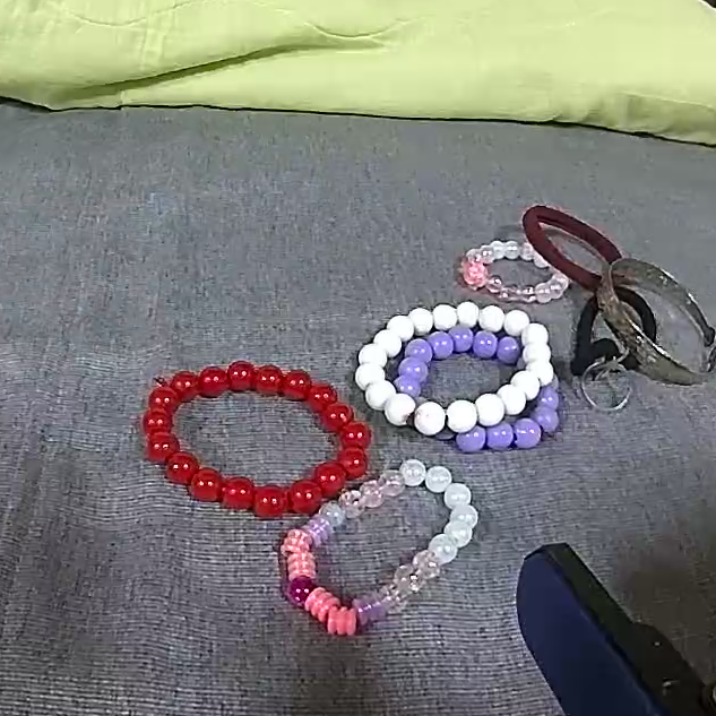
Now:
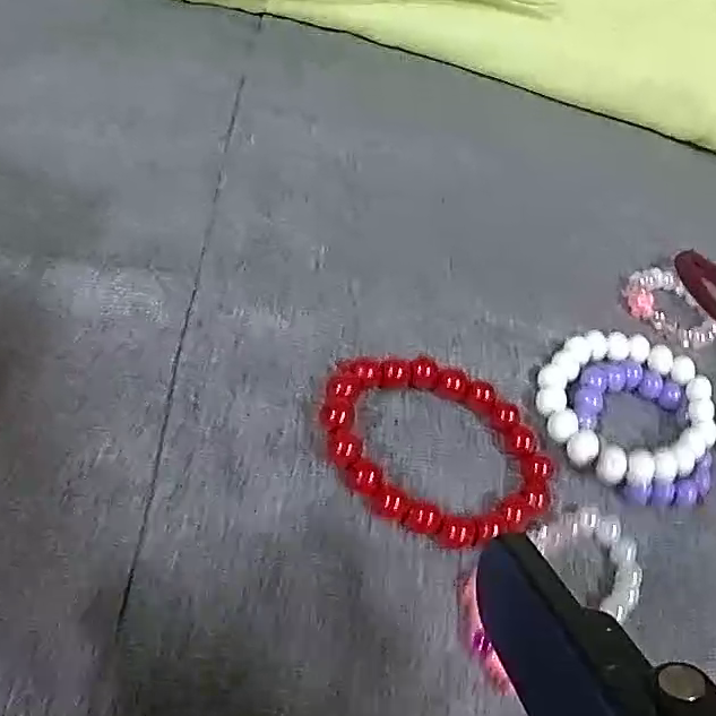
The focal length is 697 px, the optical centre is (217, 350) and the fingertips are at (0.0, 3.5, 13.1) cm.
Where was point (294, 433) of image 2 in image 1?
[128, 446]
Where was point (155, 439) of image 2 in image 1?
[10, 469]
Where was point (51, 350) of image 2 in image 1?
out of view
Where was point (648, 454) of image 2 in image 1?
[469, 402]
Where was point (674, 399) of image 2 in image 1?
[513, 352]
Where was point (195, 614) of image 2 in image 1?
[34, 600]
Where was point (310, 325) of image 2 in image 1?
[142, 358]
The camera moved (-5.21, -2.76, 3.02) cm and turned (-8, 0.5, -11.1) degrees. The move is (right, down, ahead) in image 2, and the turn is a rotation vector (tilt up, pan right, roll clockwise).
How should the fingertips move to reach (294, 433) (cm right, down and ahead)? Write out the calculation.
Match in image 1: (128, 446)
Lens distortion: small
Corrected for the turn = (128, 446) rotated by (8, -0.5, 11.1) degrees = (115, 329)
Parallax in x = 115 − 294 = -179 px
Pixels from centre = 115 − 217 = -102 px
Depth = (focal length × move right − pixels from centre × move ahead) ÷ parallax = (697 × (-5.21) − (-102) × 3.02) ÷ (-179) = (-3631.37 − (-308.04)) ÷ (-179) = -3323.33 ÷ (-179) = 18.6 cm
Right of the camera = (x − centre x) × depth ÷ focal length = (294 − 217) × 18.6 ÷ 697 = 2.1 cm
Down from the camera = (y − centre y) × depth ÷ focal length = (433 − 350) × 18.6 ÷ 697 = 2.2 cm
Offset = (right, down, depth) − fingertips = (2.1, 2.2, 18.6) − (0.0, 3.5, 13.1) = (2.1, -1.3, 5.5) cm
Between the fingers? no
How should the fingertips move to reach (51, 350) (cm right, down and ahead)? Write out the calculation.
Match in image 1: out of view, so can't triangulate
Depth ≈ 18.6 cm
Right of the camera = (x − centre x) × depth ÷ focal length = (51 − 217) × 18.6 ÷ 697 = -4.4 cm
Down from the camera = (y − centre y) × depth ÷ focal length = (350 − 350) × 18.6 ÷ 697 = 0.0 cm
Offset = (right, down, depth) − fingertips = (-4.4, 0.0, 18.6) − (0.0, 3.5, 13.1) = (-4.4, -3.5, 5.5) cm
Between the fingers? no
